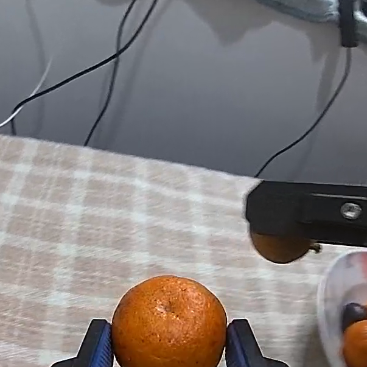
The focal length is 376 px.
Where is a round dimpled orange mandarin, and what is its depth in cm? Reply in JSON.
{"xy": [170, 341], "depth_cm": 10.7}
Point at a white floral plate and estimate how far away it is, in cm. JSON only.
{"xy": [336, 292], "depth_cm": 25.1}
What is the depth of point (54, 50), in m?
0.393
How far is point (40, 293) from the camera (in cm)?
21.1
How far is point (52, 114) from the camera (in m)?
0.456
